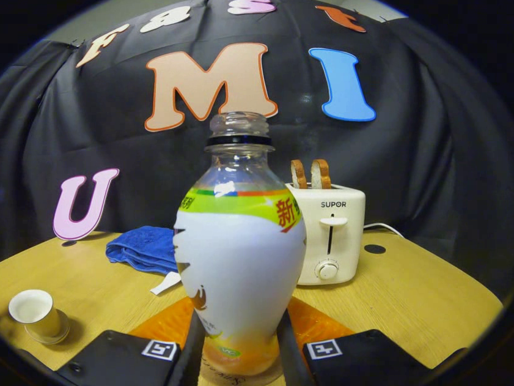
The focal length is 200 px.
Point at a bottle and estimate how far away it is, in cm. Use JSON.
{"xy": [238, 239], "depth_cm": 6.9}
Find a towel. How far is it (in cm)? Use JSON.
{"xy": [140, 248], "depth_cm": 37.6}
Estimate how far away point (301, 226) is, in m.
0.081
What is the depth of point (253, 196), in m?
0.074
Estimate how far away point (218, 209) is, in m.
0.072
